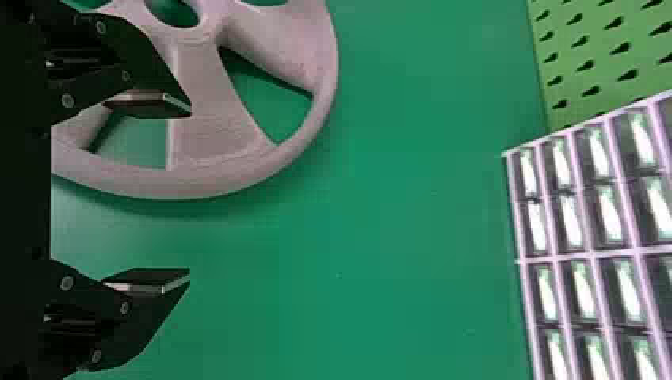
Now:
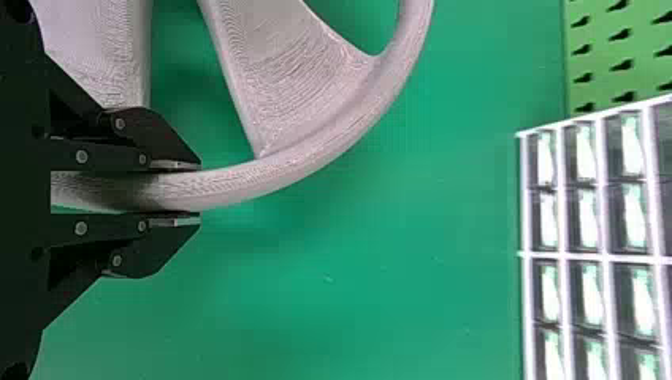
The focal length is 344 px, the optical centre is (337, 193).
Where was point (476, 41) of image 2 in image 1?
[456, 77]
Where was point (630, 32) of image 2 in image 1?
[594, 62]
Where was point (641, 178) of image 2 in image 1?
[611, 179]
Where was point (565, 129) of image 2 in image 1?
[542, 145]
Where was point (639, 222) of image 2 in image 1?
[614, 219]
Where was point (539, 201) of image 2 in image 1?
[528, 211]
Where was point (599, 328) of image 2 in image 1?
[595, 322]
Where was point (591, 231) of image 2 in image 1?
[576, 233]
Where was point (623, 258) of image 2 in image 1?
[607, 253]
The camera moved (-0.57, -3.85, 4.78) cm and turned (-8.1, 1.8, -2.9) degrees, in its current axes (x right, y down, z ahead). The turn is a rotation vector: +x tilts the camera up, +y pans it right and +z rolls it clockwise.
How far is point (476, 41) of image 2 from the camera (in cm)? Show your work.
Same point in image 1: (456, 77)
Lens distortion: small
With the camera's turn undone = (456, 77) rotated by (8.1, -1.8, 2.9) degrees = (458, 28)
Parallax in x = 458 − 476 = -18 px
Pixels from centre = 458 − 337 = 121 px
Depth = (focal length × move right − pixels from centre × move ahead) ÷ parallax = (344 × (-0.57) − 121 × 4.78) ÷ (-18) = (-196.08 − 578.38) ÷ (-18) = -774.46 ÷ (-18) = 43.0 cm
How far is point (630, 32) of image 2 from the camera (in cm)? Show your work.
Same point in image 1: (594, 62)
Lens distortion: small
With the camera's turn undone = (594, 62) rotated by (8.1, -1.8, 2.9) degrees = (601, 21)
Parallax in x = 601 − 630 = -29 px
Pixels from centre = 601 − 337 = 264 px
Depth = (focal length × move right − pixels from centre × move ahead) ÷ parallax = (344 × (-0.57) − 264 × 4.78) ÷ (-29) = (-196.08 − 1261.92) ÷ (-29) = -1458 ÷ (-29) = 50.3 cm
